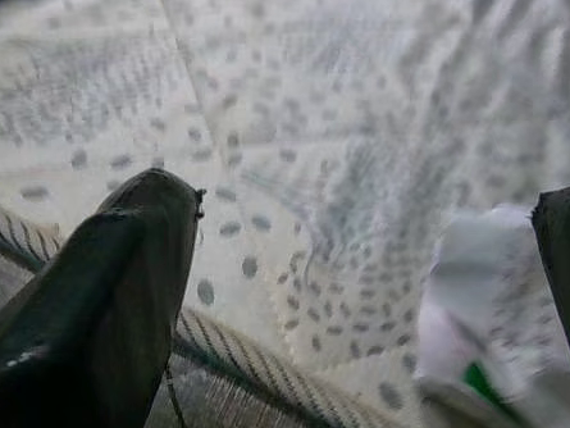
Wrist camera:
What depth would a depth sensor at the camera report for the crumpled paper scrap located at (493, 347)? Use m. 0.154 m.
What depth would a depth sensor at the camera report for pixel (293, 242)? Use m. 0.195 m.
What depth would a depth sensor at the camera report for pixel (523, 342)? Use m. 0.156 m.
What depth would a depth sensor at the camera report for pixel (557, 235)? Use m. 0.091 m.
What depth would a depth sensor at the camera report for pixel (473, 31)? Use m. 0.344 m.
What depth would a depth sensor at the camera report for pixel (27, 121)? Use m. 0.224 m.
